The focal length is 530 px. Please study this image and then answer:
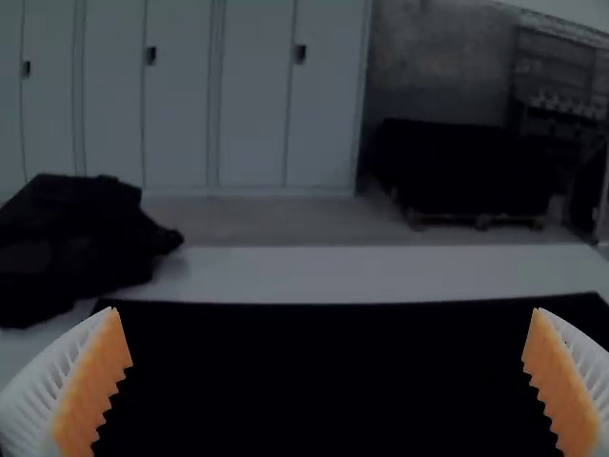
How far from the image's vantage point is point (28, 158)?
3281 mm

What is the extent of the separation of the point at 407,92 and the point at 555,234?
159.0 centimetres

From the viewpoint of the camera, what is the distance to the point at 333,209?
140.50 inches

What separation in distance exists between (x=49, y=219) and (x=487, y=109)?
3913 mm

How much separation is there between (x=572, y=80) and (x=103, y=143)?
3873mm

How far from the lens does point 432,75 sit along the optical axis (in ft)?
12.915

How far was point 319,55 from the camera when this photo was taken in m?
3.262

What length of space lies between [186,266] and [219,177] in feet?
8.660

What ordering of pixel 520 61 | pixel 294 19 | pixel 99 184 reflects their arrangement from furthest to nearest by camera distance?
1. pixel 520 61
2. pixel 294 19
3. pixel 99 184

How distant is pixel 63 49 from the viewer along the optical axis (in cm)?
297.8

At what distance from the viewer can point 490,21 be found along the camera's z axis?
376.6 cm

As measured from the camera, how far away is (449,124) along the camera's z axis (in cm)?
409.1

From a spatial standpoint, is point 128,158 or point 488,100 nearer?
point 128,158

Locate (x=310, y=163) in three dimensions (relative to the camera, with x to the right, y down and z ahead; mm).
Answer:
(-149, -516, 3616)

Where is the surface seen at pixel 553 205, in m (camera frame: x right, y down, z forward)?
(1.874, -0.277, 4.088)

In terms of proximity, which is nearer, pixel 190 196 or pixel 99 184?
pixel 99 184

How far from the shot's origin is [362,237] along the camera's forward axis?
125.64 inches
